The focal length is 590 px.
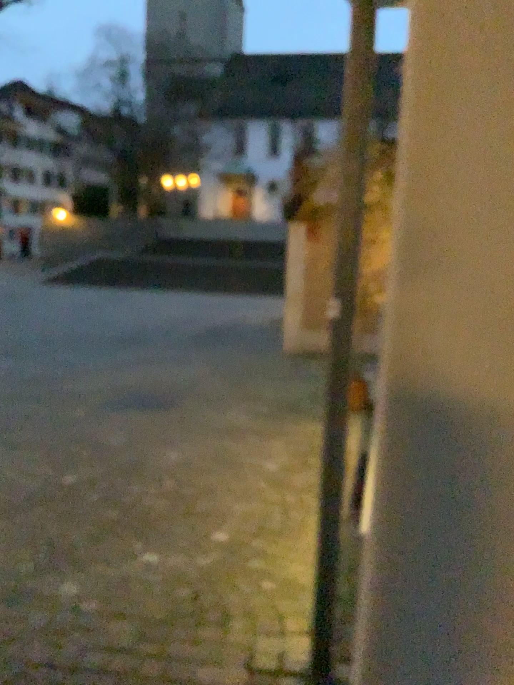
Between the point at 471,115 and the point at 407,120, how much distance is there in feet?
0.26

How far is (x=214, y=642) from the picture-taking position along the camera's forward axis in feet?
7.05

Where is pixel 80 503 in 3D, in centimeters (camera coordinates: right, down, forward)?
(-103, 99, 347)

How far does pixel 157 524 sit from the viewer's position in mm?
3168

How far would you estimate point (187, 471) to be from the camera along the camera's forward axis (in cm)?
400

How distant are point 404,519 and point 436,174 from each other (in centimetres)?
43

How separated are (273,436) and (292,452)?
429mm

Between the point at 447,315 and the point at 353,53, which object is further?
the point at 353,53

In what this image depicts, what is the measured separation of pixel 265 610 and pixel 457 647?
1.74 meters

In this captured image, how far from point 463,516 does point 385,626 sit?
18 cm

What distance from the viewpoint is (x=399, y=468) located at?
76cm

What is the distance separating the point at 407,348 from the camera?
73cm

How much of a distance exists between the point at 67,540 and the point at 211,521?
29.4 inches

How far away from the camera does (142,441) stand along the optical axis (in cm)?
468

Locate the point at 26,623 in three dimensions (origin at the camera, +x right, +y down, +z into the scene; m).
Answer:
(-0.91, 1.14, 2.33)

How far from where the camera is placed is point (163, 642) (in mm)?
2170

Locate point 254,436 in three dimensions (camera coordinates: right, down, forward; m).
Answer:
(-0.01, 0.81, 4.74)

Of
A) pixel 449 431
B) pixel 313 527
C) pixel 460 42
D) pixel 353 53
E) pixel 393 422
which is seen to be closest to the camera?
pixel 460 42

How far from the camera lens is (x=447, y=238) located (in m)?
0.68

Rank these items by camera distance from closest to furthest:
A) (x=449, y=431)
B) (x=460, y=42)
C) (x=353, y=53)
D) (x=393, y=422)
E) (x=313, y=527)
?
(x=460, y=42) < (x=449, y=431) < (x=393, y=422) < (x=353, y=53) < (x=313, y=527)

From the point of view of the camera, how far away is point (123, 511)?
335 cm

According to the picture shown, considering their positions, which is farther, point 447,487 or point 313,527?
point 313,527
